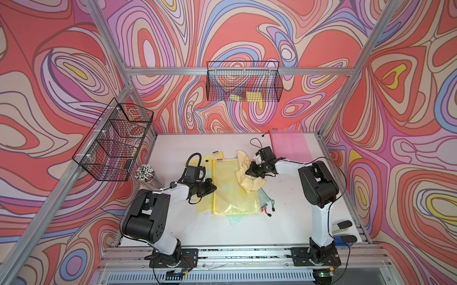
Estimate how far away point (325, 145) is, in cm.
122.2
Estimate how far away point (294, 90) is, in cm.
102.3
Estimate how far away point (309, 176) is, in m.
0.57
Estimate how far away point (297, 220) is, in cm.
85.0
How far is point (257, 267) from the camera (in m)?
0.73
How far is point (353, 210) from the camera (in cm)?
93.4
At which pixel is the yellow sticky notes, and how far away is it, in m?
(251, 97), 0.845 m
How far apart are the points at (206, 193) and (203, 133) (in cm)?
54.5
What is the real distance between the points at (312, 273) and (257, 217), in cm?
30.9
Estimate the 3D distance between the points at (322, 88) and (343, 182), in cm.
57.0
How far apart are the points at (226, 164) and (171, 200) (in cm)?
52.3
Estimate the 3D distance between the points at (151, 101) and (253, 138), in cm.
67.2
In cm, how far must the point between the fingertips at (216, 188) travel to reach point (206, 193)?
10.0
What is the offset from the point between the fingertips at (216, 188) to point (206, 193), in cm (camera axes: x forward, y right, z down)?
-9.4, -4.1, 0.1
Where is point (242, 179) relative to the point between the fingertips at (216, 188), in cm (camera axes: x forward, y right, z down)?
3.7, 14.0, -4.2
